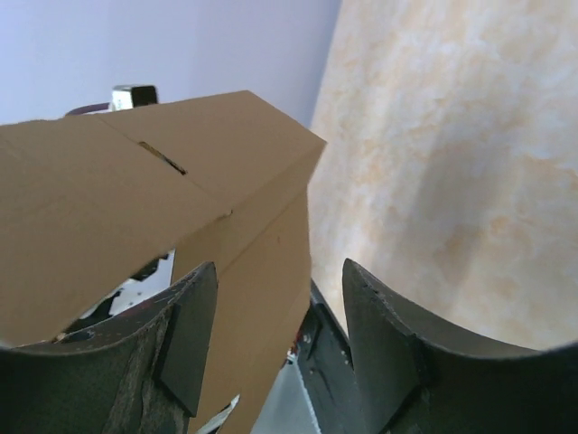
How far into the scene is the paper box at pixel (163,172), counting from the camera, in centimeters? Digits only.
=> 17.0
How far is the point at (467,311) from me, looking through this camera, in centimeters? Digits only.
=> 28.2
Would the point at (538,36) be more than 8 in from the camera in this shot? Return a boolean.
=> true
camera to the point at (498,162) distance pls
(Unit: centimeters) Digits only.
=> 27.7
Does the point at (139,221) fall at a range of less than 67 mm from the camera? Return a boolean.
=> false
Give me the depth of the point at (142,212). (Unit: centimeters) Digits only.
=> 14.4
